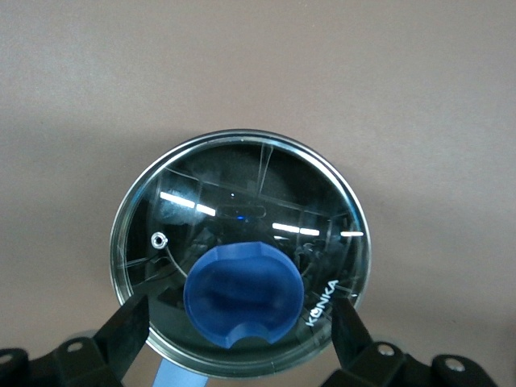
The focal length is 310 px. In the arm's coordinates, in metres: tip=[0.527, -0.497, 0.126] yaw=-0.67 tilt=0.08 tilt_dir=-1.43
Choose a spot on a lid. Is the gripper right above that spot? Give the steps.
Lid: pixel (240, 234)
Going straight down, the gripper lands at: (240, 314)
Offset right in the image ≈ 0.000 m
Offset up in the image ≈ 0.027 m
Image right, in the arm's axes = (cos(yaw), sin(yaw)) = (cos(-0.67), sin(-0.67)) = (0.784, -0.621)
Image up, in the arm's axes = (-sin(yaw), cos(yaw)) = (0.621, 0.784)
Move = offset right × image right + offset up × image up = 0.000 × (0.784, -0.621) + 0.027 × (0.621, 0.784) = (0.017, 0.021) m
New position = tip + move = (0.527, -0.497) + (0.017, 0.021) = (0.544, -0.476) m
Distance to move = √(0.017² + 0.021²) = 0.027 m
Lined up (within 0.02 m)? 0.027 ≥ 0.02, so no
